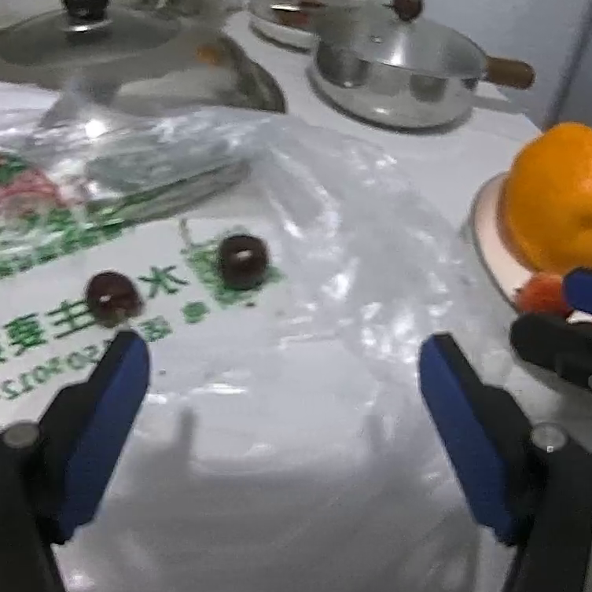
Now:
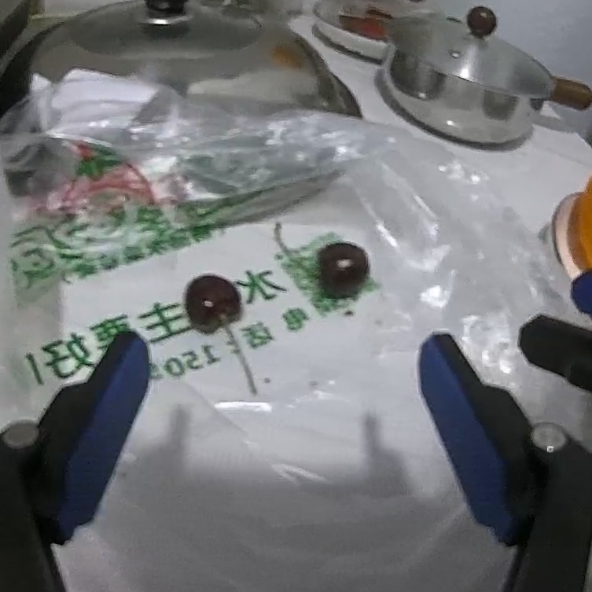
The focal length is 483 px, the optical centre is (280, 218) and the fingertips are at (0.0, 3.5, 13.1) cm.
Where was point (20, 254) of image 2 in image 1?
out of view
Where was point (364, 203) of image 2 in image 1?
[268, 194]
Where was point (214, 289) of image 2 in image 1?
[112, 285]
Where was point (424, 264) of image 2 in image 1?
[327, 253]
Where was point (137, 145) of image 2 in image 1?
[41, 150]
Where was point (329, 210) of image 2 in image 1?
[239, 203]
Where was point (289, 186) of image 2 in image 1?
[194, 181]
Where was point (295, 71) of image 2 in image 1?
[217, 68]
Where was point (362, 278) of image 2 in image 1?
[262, 269]
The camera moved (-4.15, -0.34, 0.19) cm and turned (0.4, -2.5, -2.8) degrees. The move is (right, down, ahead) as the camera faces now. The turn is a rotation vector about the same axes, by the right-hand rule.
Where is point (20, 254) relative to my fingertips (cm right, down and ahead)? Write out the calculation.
Same point in image 1: out of view, so can't triangulate
Depth ≈ 21.5 cm
Right of the camera ≈ -13.0 cm
Down from the camera ≈ 1.8 cm
From the fingertips = (right, down, depth) − fingertips = (-13.0, 1.8, 21.5) − (0.0, 3.5, 13.1) = (-13.0, -1.7, 8.4) cm
Between the fingers? no
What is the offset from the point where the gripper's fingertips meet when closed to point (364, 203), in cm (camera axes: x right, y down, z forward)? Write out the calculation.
Same point in image 1: (268, 194)
Lens distortion: small
Corrected for the turn = (268, 194) rotated by (-0.4, 2.5, 2.8) degrees = (290, 197)
Parallax in x = 290 − 364 = -74 px
Pixels from centre = 290 − 280 = 10 px
Depth = (focal length × move right − pixels from centre × move ahead) / parallax = (483 × (-4.15) − 10 × 0.19) / (-74) = (-2004.45 − 1.9) / (-74) = -2006.35 / (-74) = 27.1 cm
Right of the camera = (x − centre x) × depth / focal length = (364 − 280) × 27.1 / 483 = 4.7 cm
Down from the camera = (y − centre y) × depth / focal length = (203 − 218) × 27.1 / 483 = -0.8 cm
From the fingertips = (right, down, depth) − fingertips = (4.7, -0.8, 27.1) − (0.0, 3.5, 13.1) = (4.7, -4.3, 14.0) cm
Between the fingers? no
